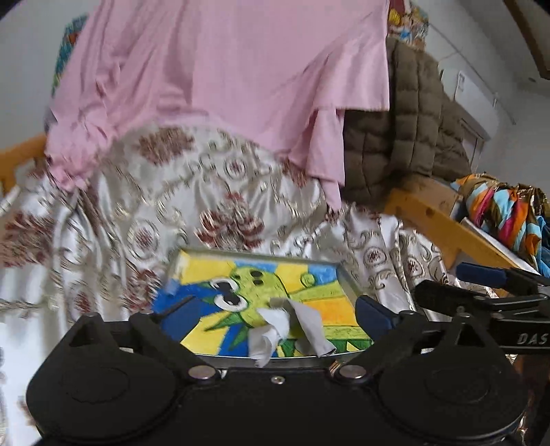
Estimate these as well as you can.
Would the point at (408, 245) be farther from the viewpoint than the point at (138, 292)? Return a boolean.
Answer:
true
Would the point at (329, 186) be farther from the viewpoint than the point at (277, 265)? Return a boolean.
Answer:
true
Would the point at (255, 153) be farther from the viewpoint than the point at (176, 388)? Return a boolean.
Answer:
true
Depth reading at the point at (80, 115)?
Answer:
0.60 metres
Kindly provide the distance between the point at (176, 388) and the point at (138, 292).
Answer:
0.38 metres
